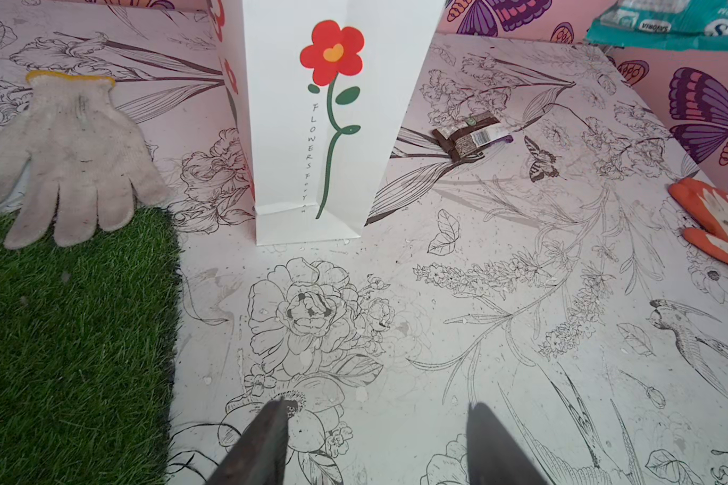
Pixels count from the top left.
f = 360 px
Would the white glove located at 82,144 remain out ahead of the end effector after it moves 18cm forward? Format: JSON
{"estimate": true}
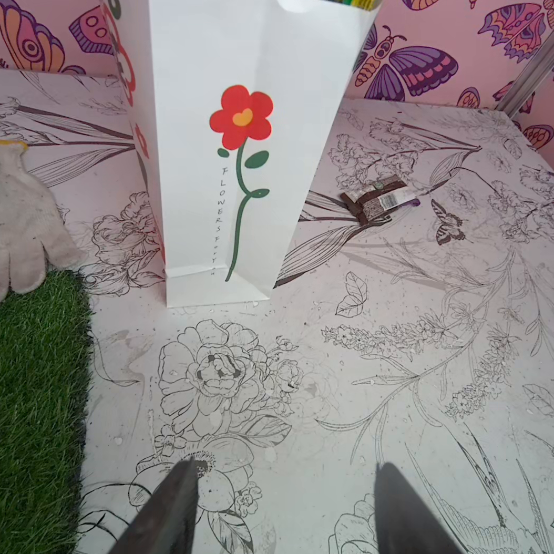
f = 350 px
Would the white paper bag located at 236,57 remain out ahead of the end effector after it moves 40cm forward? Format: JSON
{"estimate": false}
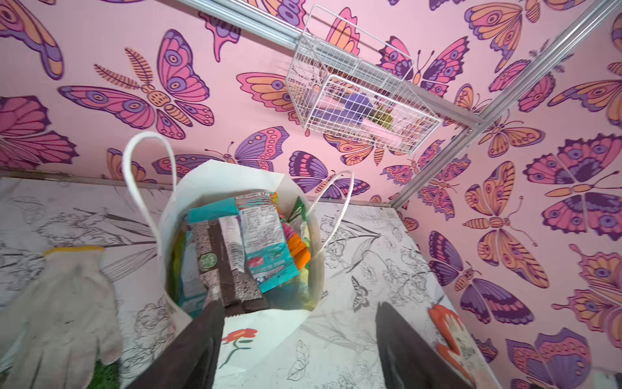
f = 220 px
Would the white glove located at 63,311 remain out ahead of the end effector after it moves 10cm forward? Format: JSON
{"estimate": true}
